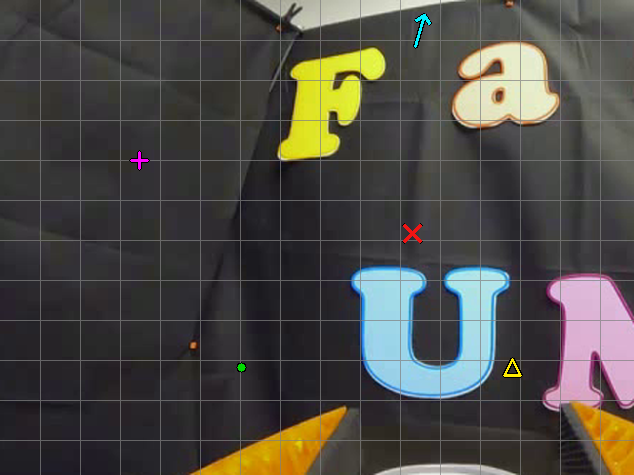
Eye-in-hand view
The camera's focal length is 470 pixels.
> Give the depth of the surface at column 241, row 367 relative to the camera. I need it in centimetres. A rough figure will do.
100 centimeters
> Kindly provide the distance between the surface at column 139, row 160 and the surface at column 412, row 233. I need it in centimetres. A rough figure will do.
56 centimeters
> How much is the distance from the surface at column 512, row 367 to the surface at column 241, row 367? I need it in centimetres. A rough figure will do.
58 centimeters
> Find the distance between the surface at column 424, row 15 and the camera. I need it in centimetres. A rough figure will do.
97 centimeters
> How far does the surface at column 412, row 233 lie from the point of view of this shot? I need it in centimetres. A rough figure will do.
88 centimeters
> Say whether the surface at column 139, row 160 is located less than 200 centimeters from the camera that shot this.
yes
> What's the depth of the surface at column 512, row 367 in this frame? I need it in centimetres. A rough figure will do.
74 centimeters
